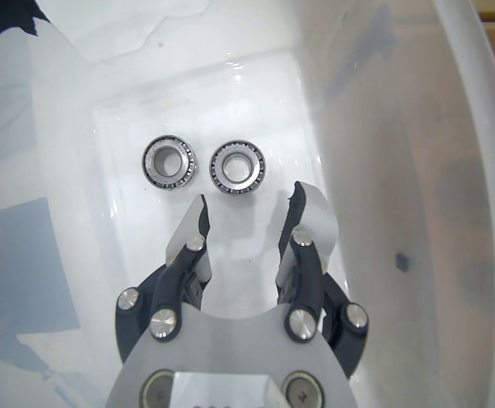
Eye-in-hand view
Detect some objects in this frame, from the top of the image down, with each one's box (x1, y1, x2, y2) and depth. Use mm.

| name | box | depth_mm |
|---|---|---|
| white plastic bin | [0, 0, 495, 408] | 144 |
| metal roller bearing | [142, 135, 196, 190] | 127 |
| metal roller bearing | [210, 140, 265, 195] | 123 |

